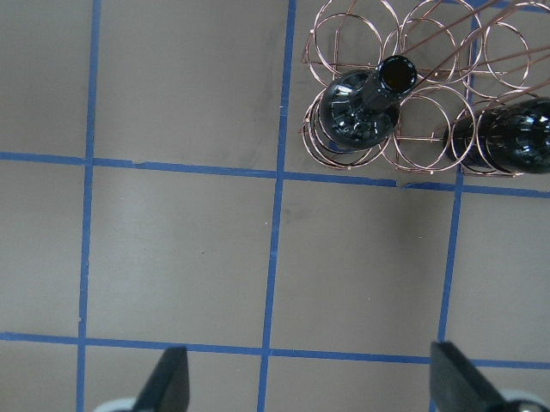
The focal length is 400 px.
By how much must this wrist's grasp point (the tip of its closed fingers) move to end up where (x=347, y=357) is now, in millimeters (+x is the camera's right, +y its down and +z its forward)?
(81, 151, 383)

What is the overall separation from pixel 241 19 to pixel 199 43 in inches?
2.36

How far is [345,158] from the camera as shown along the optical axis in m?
0.513

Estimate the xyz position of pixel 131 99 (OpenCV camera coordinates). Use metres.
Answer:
(-0.189, -0.132, 0.502)

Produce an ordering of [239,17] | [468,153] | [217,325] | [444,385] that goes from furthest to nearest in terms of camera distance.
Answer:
[217,325], [239,17], [468,153], [444,385]

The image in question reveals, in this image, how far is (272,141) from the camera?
0.513m

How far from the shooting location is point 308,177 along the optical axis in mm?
519

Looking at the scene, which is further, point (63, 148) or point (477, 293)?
point (477, 293)

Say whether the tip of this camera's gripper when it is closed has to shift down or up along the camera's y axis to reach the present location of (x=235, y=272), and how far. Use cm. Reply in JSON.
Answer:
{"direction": "down", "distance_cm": 3.2}

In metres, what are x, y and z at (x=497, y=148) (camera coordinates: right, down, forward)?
(0.213, -0.054, 0.389)

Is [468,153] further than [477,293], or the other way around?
[477,293]

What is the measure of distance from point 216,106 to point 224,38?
0.085 meters

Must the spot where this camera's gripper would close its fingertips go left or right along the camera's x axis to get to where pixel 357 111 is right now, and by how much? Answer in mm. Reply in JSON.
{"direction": "right", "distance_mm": 54}

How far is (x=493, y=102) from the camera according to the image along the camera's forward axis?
429 mm

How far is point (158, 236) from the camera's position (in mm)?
519

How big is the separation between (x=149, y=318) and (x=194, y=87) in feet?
1.010

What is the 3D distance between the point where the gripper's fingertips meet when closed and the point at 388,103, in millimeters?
195

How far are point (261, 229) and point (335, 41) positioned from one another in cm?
25.9

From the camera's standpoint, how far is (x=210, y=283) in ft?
1.730

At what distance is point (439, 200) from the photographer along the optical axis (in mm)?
528

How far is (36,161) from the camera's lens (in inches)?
19.90

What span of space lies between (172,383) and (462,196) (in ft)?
1.624

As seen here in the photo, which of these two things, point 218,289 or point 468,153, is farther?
point 218,289

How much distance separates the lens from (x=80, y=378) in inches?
20.96

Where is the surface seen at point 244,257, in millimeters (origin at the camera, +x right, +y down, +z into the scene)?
(-47, 72, 526)

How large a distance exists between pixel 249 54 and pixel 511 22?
34.2 cm

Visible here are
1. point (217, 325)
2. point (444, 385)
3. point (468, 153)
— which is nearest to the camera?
point (444, 385)
